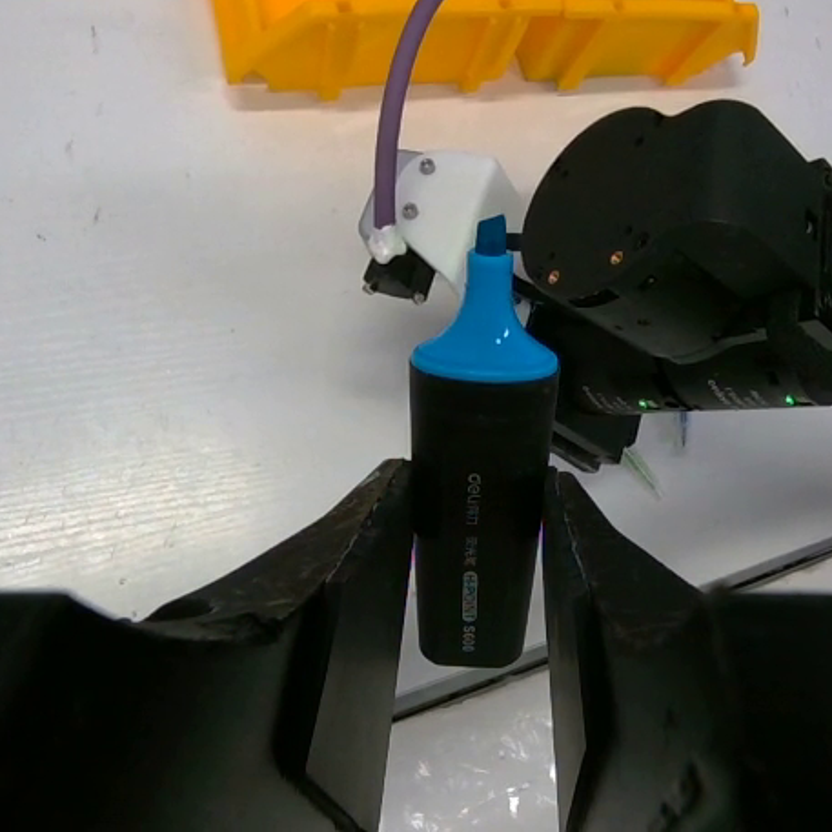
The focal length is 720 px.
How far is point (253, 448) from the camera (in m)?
0.36
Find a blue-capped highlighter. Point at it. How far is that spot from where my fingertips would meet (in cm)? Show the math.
Where the fingertips would meet: at (477, 481), depth ≈ 14.9 cm
Blue-capped highlighter: at (483, 386), depth ≈ 12.5 cm
Forward = object depth - fingertip depth = 12.5 - 14.9 = -2.4 cm
Right of the fingertips ≈ 0.2 cm
Down from the fingertips ≈ -1.9 cm
Total distance = sqrt(forward^2 + right^2 + down^2) = sqrt((-2.4)^2 + 0.2^2 + (-1.9)^2) = 3.1 cm
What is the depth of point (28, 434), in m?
0.33
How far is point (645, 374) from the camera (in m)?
0.27
